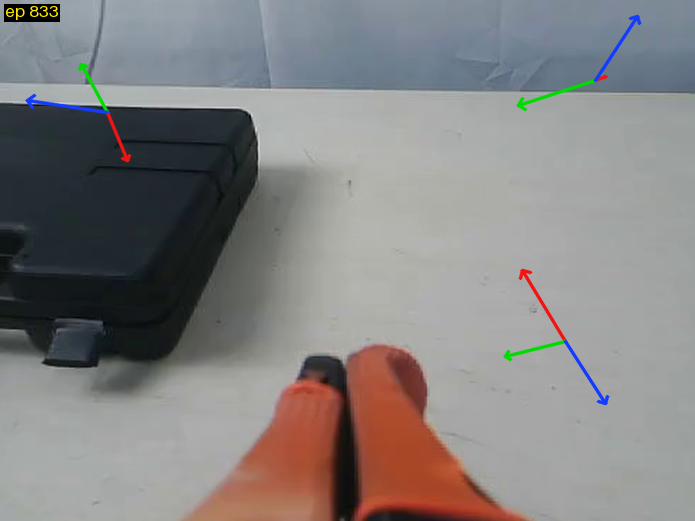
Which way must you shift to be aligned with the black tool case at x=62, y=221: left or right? left
